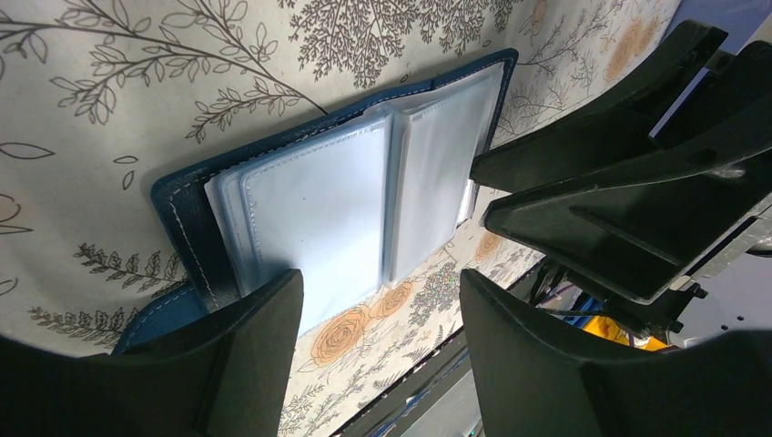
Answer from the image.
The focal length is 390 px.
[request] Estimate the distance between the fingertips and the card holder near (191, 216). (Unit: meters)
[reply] Approximately 0.070 m.
